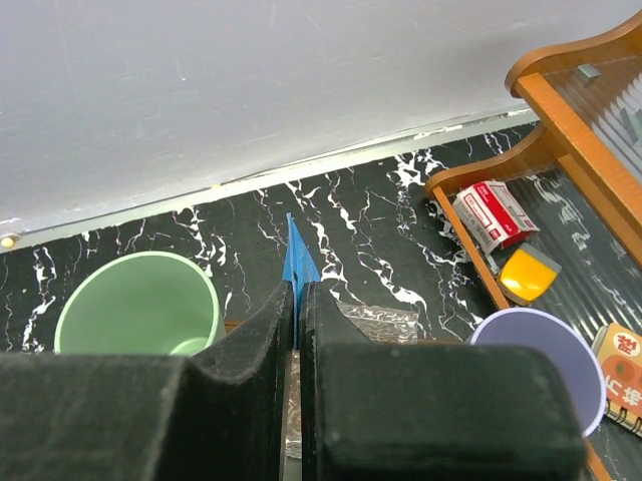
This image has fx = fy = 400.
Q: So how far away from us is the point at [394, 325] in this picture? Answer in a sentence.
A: The camera is separated from the point at [394, 325] by 26.5 cm.
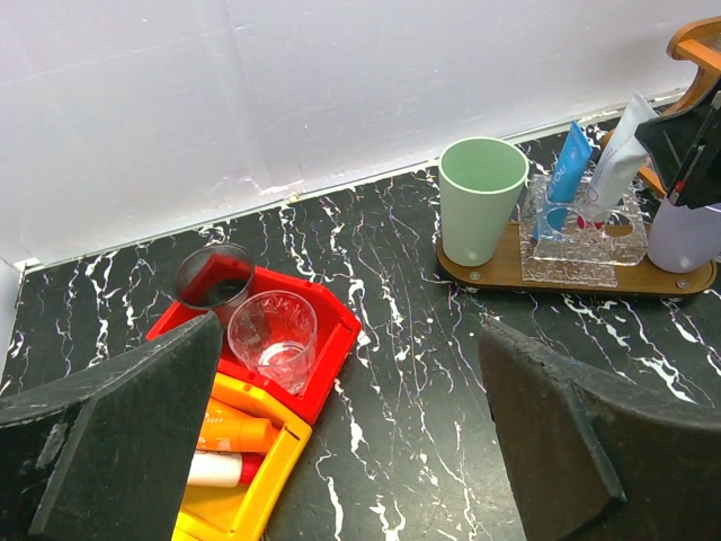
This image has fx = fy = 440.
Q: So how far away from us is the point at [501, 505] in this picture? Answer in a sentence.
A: The camera is separated from the point at [501, 505] by 38.7 cm.
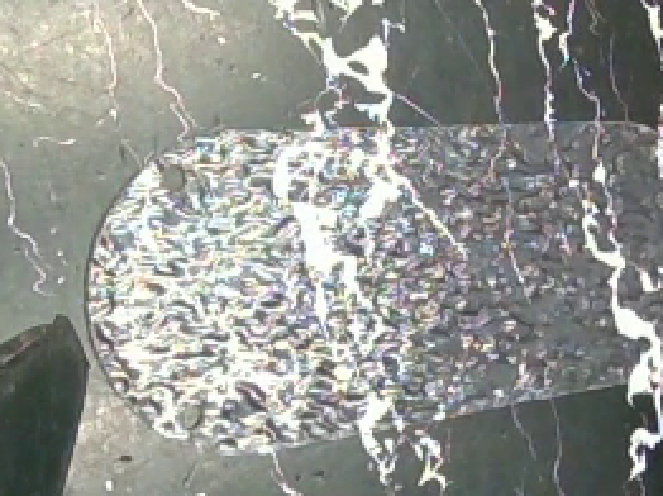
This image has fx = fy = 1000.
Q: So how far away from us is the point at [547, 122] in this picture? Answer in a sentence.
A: The camera is separated from the point at [547, 122] by 42.2 cm.
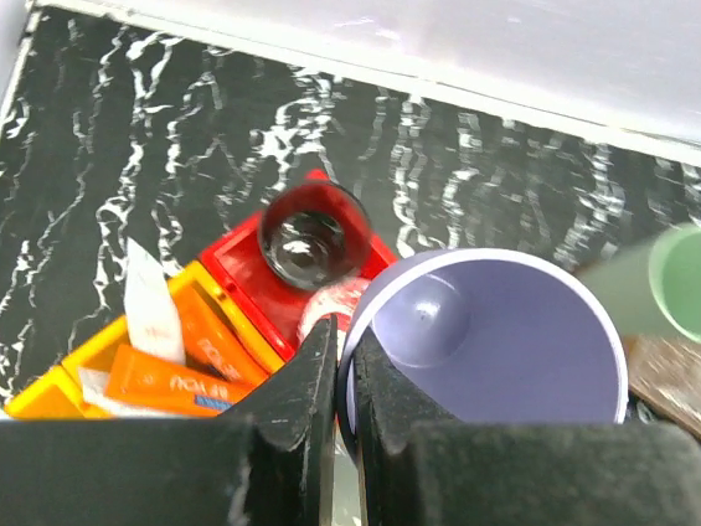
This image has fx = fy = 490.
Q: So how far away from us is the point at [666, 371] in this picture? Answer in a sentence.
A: The camera is separated from the point at [666, 371] by 41.7 cm.
